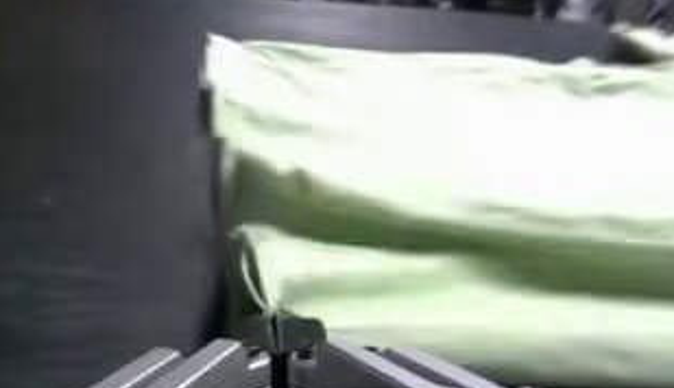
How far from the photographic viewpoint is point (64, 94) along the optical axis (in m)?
0.387

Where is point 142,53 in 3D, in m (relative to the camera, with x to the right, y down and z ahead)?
(-0.130, -0.094, 0.462)

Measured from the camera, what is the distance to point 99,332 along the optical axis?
0.225m

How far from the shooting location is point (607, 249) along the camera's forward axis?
278 millimetres

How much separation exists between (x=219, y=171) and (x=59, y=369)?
0.143m

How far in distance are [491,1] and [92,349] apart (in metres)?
4.140

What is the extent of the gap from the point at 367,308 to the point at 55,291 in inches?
4.41

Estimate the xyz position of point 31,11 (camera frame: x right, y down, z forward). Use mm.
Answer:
(-228, -136, 506)

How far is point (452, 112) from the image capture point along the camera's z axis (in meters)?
0.427

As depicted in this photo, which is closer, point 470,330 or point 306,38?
point 470,330

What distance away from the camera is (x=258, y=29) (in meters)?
0.538

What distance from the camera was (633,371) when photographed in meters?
0.241

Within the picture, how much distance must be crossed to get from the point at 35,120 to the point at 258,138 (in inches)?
4.58

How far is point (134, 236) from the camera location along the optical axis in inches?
10.86

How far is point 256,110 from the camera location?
383 millimetres

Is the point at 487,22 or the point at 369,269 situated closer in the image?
the point at 369,269

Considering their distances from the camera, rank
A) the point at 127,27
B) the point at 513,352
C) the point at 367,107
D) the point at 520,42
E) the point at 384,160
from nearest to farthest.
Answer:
the point at 513,352 → the point at 384,160 → the point at 367,107 → the point at 127,27 → the point at 520,42

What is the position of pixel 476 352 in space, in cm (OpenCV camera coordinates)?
(4.7, 5.5, 26.1)

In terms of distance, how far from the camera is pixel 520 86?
0.484 m

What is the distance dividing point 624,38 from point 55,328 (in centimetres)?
55.0

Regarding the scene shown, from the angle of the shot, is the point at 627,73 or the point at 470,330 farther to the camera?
the point at 627,73

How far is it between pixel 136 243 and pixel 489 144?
0.651ft

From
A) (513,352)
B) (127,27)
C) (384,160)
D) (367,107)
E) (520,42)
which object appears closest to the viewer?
(513,352)
